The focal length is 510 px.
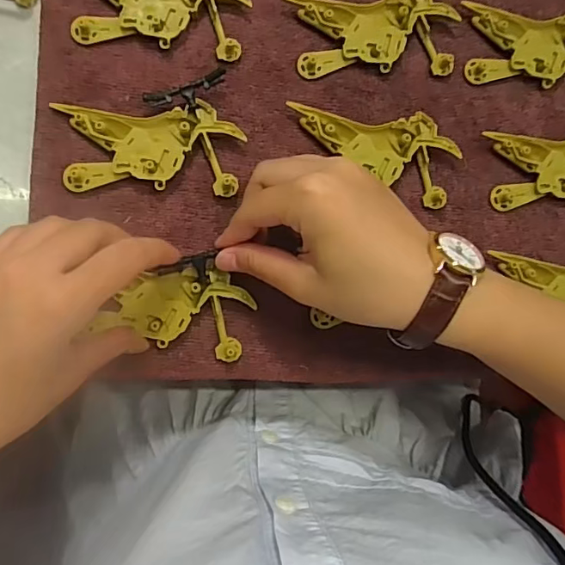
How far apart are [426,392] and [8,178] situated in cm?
35.8

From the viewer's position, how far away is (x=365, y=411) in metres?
0.387

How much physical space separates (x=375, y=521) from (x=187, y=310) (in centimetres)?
14.2

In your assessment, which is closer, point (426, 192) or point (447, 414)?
point (426, 192)

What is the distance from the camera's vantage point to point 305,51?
30.3 cm

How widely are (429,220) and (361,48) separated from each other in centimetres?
11.3

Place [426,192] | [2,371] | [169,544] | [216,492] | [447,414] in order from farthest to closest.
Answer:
[447,414], [426,192], [216,492], [169,544], [2,371]

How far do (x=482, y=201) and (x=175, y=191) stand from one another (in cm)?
19.1

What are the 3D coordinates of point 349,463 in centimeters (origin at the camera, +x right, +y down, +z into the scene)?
(4.2, 11.3, 33.0)

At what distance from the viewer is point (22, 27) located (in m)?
0.287

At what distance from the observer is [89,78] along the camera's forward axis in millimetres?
283

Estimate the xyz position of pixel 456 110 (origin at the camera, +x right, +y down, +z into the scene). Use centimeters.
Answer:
(11.0, -11.0, 32.1)

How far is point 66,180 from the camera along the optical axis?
0.280 m

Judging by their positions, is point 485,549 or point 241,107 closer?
point 485,549

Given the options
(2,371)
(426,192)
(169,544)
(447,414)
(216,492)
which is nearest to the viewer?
(2,371)

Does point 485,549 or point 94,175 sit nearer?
point 485,549

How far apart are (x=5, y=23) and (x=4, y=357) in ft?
0.674

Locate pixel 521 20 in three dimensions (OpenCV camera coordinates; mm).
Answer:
(150, -165, 315)

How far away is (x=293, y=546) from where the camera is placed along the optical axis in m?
0.229

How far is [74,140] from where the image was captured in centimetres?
28.5

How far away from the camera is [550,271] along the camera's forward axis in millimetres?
321

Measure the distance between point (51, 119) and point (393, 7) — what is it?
0.705 ft

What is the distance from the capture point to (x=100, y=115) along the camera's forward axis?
0.280 meters
